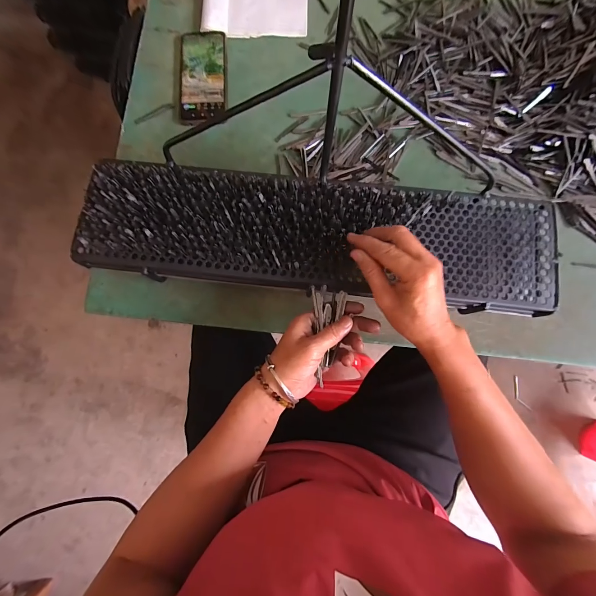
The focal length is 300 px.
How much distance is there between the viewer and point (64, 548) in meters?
0.965

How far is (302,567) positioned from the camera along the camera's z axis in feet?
0.663

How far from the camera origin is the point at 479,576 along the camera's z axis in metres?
0.202

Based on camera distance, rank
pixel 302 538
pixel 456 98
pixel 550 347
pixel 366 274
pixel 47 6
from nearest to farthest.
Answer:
pixel 302 538
pixel 366 274
pixel 550 347
pixel 456 98
pixel 47 6

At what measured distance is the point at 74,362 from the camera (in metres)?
1.027

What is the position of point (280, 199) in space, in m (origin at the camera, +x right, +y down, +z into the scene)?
(-0.022, -0.124, 0.372)

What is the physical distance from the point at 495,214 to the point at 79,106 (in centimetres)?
150.2

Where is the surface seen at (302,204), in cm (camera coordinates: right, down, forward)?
(0.5, -11.5, 36.6)

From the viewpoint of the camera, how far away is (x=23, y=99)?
3.675 ft

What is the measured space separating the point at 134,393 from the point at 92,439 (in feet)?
0.650

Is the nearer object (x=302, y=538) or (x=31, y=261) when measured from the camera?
(x=302, y=538)

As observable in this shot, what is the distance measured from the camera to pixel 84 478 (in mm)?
1009

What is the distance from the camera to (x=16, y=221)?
43.40 inches

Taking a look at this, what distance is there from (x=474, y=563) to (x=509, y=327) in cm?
32.0

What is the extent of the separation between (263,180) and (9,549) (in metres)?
1.419

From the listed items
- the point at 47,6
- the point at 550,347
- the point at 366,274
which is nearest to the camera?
the point at 366,274

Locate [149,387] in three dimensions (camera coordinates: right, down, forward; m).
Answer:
(-0.511, 0.308, 1.025)

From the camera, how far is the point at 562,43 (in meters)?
0.471

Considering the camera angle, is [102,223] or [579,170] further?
[579,170]

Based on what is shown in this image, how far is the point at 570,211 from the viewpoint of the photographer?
445 mm

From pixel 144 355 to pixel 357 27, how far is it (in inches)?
41.06

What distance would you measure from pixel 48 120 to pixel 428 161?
1.426 m

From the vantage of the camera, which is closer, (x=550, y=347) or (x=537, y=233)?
(x=537, y=233)
